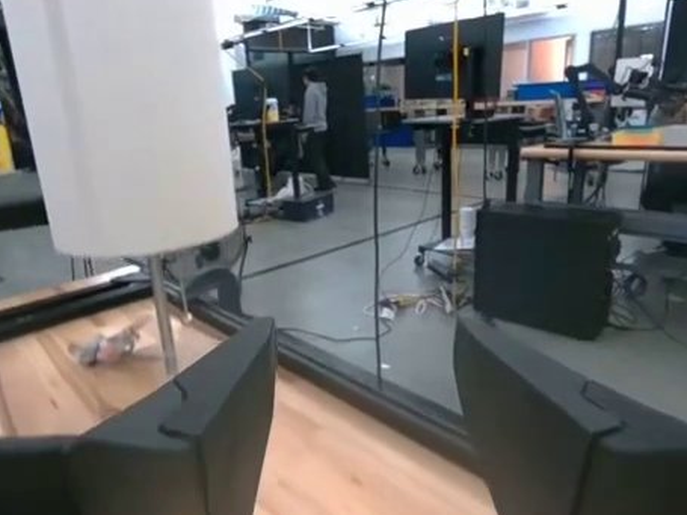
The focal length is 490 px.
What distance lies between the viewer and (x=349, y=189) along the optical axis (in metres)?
5.887

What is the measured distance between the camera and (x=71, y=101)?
328mm

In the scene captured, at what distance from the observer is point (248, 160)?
531.9 cm

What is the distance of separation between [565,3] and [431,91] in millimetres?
2807

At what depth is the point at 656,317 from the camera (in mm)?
2469

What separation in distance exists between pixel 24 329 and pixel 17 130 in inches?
33.12

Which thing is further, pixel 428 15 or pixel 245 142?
pixel 245 142

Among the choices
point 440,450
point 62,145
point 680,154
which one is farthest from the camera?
point 680,154

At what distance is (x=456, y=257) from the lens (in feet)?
9.694

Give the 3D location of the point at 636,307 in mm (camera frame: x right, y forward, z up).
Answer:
(1526, 2611, -260)

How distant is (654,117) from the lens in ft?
8.655

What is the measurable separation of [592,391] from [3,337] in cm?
73.5

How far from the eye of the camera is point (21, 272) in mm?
3289

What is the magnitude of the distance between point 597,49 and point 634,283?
9.568ft

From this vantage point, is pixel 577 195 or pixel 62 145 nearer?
pixel 62 145

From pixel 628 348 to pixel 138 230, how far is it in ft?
7.766

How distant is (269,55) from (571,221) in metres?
3.803

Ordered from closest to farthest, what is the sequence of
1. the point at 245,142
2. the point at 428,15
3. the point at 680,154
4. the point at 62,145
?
the point at 62,145 → the point at 680,154 → the point at 428,15 → the point at 245,142

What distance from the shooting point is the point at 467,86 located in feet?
8.869

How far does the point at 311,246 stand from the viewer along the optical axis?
4054 millimetres

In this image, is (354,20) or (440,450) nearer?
(440,450)

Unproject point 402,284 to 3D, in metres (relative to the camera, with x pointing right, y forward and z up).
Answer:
(0.372, 3.161, -0.174)

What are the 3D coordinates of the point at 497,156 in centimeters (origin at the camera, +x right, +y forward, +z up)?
(107.3, 347.0, 70.8)
